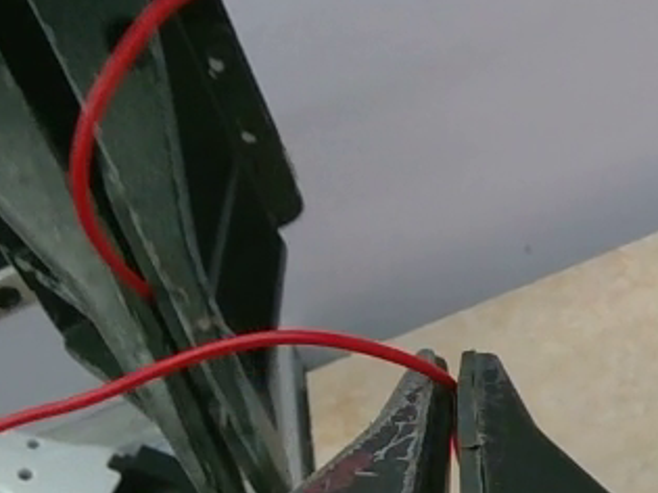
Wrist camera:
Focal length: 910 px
Of point column 199, row 387 and point column 648, row 454, the lower depth value goes to point column 199, row 387.
Of point column 613, row 209 and point column 55, row 1, the one nearer the lens is point column 55, row 1.
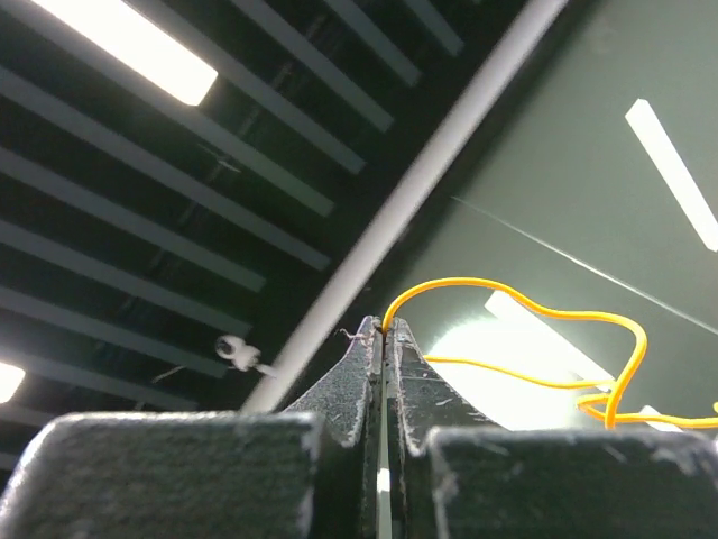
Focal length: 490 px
Of point column 629, row 135 and point column 218, row 198, the lower depth value goes to point column 629, row 135.
Of point column 298, row 319 and point column 517, row 271, the one nearer the lens is point column 517, row 271.
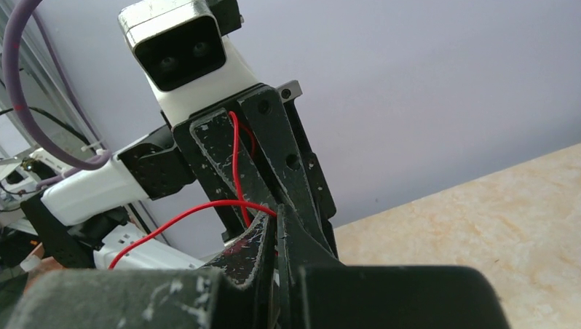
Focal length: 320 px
Of point column 552, row 169 and point column 303, row 216, the lower depth value goes to point column 303, row 216.
